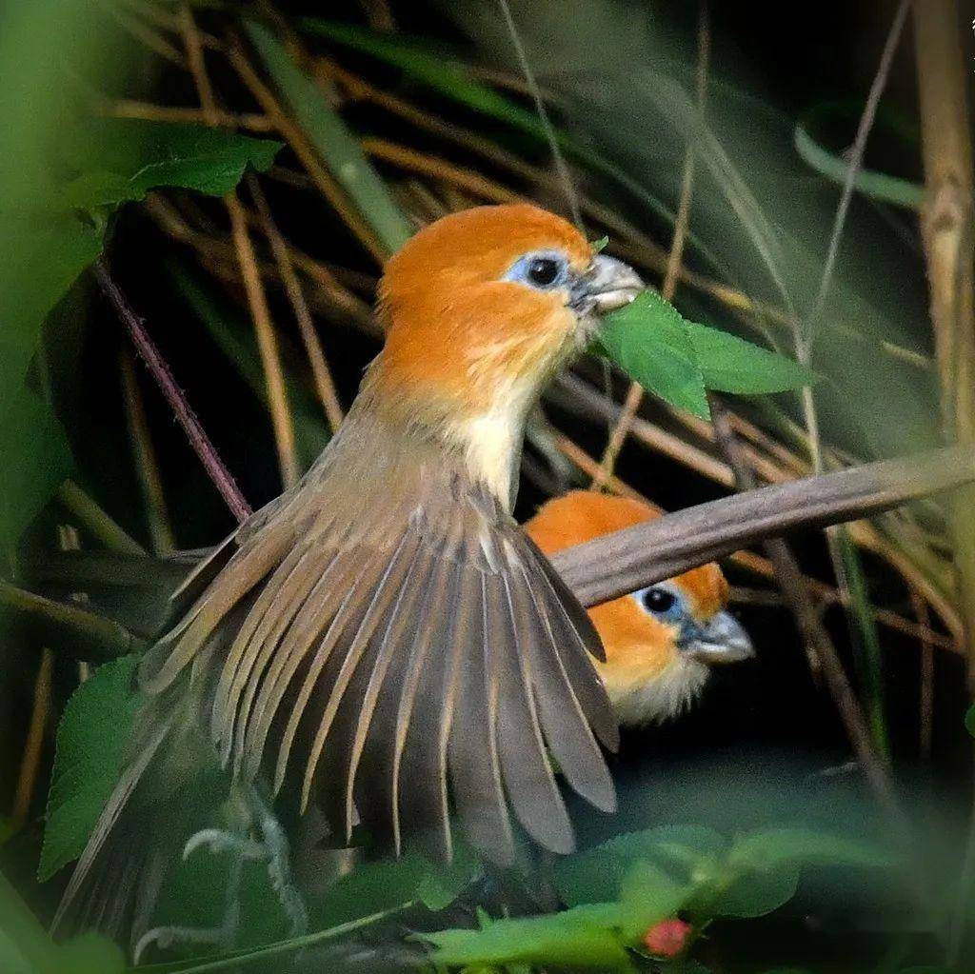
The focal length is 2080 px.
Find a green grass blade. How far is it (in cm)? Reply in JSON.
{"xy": [332, 143], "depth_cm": 34.9}
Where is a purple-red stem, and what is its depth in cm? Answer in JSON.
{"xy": [174, 397], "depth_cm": 29.9}
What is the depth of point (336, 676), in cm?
24.5
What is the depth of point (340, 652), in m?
0.247
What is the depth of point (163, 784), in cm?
27.8
